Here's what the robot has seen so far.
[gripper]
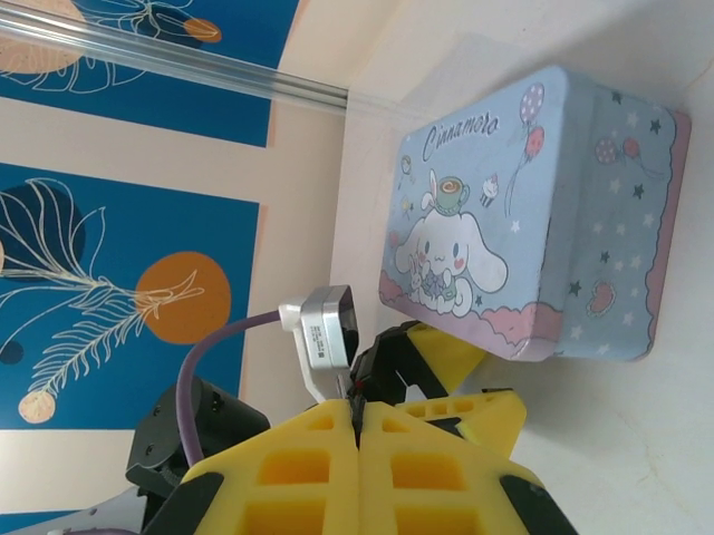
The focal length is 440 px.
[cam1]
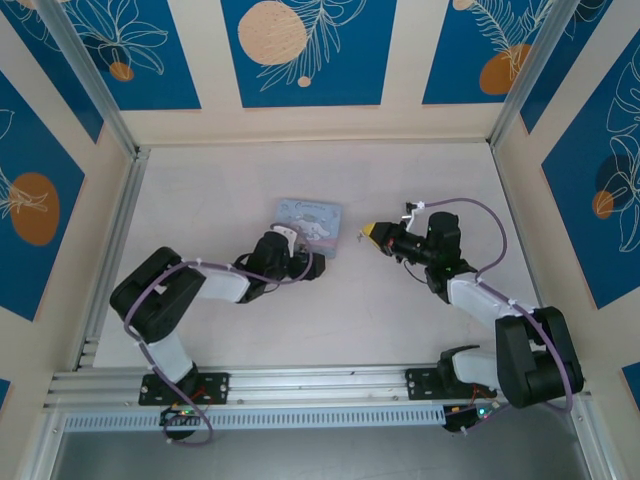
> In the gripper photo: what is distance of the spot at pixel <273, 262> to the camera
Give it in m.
Along the camera's viewing axis, the spot at pixel <273, 262> is 0.813 metres out.
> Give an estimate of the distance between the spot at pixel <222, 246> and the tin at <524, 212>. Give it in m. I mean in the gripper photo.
The spot at pixel <222, 246> and the tin at <524, 212> sit about 0.673 metres from each other.
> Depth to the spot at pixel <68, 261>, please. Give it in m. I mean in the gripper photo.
The spot at pixel <68, 261> lies at roughly 0.710 metres from the camera.
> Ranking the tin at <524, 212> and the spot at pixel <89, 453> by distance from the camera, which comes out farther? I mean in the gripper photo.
Of the pair the tin at <524, 212> and the spot at pixel <89, 453>, the one farther out is the spot at pixel <89, 453>.
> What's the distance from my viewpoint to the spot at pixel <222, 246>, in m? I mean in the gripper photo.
The spot at pixel <222, 246> is at a depth of 0.788 metres.
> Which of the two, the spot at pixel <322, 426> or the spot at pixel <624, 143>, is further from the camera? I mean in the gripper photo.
Given the spot at pixel <322, 426> and the spot at pixel <624, 143>, the farther one from the lens is the spot at pixel <624, 143>.
